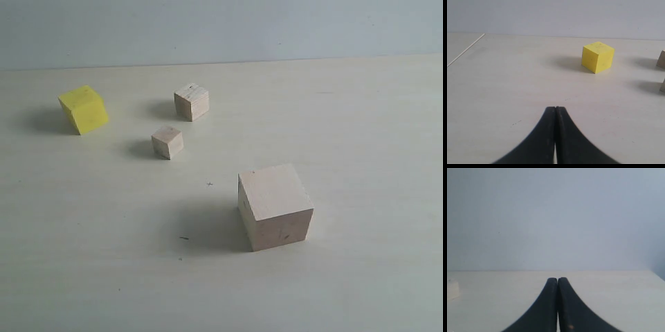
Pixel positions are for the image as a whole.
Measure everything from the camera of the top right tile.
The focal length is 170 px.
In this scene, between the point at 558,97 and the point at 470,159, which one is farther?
the point at 558,97

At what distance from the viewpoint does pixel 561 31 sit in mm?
652

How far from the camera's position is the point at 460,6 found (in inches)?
25.23

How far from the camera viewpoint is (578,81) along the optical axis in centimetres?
43.0

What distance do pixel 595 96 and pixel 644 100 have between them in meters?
0.104

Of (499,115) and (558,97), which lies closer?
(499,115)

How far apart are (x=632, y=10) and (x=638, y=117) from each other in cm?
40.0

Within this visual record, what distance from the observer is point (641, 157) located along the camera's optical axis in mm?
269

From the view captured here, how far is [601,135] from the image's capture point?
301 mm

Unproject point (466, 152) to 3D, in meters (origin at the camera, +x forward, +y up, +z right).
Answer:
(0.277, -0.128, -0.145)

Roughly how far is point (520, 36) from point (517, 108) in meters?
0.390

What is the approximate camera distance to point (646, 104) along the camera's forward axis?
36.3 cm

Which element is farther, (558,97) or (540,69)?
(540,69)

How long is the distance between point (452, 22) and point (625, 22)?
0.677 meters

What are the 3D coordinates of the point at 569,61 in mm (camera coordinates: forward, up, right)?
(509, 39, 43)

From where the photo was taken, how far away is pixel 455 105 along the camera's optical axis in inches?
14.37

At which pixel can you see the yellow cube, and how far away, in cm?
[597,56], 42.6 cm

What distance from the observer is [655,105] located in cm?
36.0
